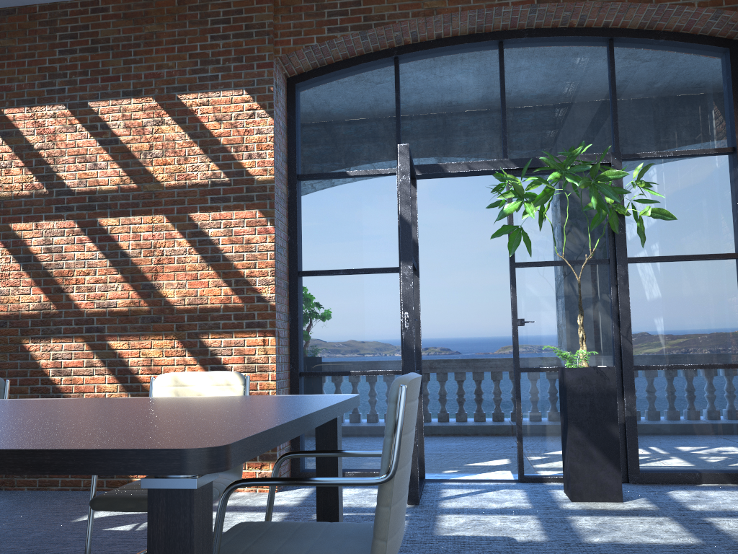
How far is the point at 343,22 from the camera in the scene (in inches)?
197

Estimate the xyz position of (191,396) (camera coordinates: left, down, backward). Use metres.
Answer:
(0.86, 0.45, -3.09)

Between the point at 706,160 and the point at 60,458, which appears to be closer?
the point at 60,458

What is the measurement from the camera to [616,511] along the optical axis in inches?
156

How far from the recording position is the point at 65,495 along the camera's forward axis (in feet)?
15.8

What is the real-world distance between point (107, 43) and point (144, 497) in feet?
13.3

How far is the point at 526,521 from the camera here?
3.76 metres

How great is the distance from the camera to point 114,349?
197 inches

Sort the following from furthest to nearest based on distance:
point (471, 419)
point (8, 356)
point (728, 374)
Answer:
point (471, 419) > point (8, 356) > point (728, 374)

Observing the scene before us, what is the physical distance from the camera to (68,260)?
513 cm

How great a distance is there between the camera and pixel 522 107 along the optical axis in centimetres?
520

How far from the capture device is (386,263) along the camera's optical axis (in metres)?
5.25

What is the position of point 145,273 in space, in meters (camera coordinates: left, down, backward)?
(1.76, -0.23, -5.03)

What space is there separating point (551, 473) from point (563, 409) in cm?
79

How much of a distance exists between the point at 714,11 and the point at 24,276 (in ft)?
18.6

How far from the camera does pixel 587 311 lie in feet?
16.4

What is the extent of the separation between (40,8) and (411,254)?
3.85 metres

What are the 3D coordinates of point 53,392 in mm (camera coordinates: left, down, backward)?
(2495, 708, -5053)

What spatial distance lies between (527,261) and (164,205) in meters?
2.91

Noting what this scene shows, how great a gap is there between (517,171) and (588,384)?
1.84 metres

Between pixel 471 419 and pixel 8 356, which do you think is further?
pixel 471 419

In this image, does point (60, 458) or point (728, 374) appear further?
point (728, 374)

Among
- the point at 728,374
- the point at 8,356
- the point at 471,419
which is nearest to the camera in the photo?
the point at 728,374
